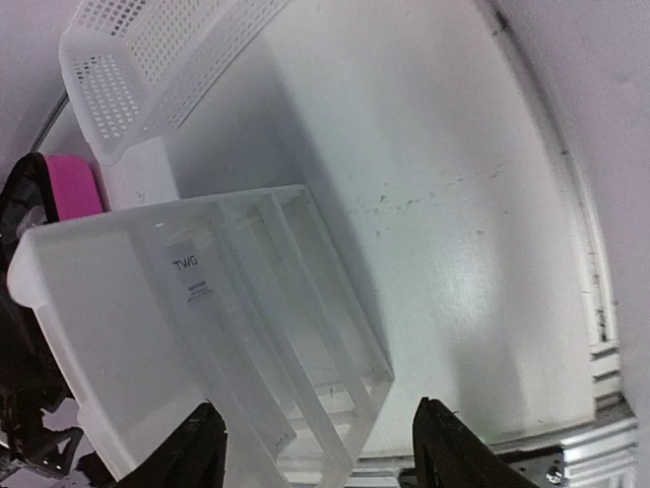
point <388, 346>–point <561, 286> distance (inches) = 7.2
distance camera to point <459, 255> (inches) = 11.8
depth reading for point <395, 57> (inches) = 11.3
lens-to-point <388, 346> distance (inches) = 13.6
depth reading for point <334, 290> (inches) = 13.3
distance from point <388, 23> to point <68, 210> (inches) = 18.9
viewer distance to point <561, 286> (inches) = 10.4
